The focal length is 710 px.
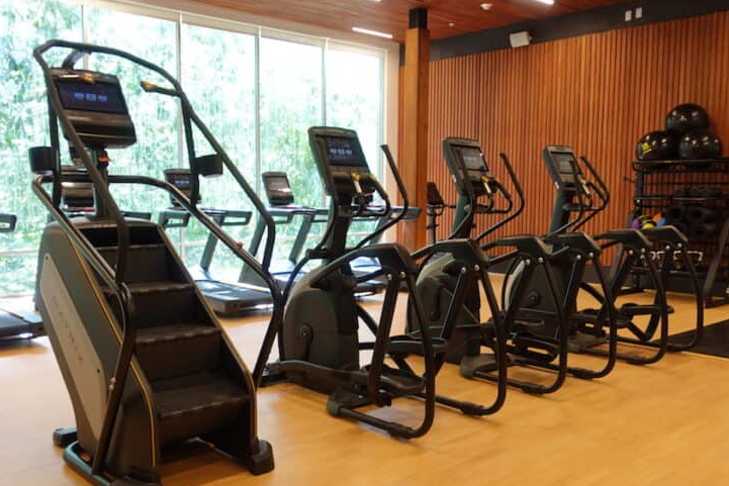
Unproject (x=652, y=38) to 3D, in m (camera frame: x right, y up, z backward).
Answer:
(3.53, 2.50, -8.83)

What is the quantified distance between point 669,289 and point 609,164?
1833mm

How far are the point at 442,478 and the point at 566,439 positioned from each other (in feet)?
2.77

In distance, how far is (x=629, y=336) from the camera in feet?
20.0

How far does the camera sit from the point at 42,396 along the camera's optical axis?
408cm

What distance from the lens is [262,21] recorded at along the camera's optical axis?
32.3 ft

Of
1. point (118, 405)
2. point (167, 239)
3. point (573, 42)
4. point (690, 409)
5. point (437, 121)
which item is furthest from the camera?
point (437, 121)

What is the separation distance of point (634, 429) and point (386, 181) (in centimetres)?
834

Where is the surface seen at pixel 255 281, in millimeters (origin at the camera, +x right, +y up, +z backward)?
(-1241, -438, -8016)

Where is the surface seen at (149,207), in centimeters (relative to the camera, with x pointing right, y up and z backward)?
(-275, 45, -902)

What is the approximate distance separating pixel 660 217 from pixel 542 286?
3.94m

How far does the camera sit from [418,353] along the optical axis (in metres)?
3.70

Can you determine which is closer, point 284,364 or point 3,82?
point 284,364

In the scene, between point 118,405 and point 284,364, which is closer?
point 118,405

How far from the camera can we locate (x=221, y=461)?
124 inches

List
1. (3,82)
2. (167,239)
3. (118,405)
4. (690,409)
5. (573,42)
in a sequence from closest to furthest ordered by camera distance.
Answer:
(118,405) → (167,239) → (690,409) → (3,82) → (573,42)

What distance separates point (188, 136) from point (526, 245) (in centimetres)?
199

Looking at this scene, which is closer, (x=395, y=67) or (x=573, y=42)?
(x=573, y=42)

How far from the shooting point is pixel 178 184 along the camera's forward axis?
7735 mm

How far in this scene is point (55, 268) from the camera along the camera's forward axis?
10.1ft

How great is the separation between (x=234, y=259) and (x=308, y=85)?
9.32 feet

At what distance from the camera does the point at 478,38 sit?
1069 centimetres

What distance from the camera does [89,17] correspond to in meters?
8.31
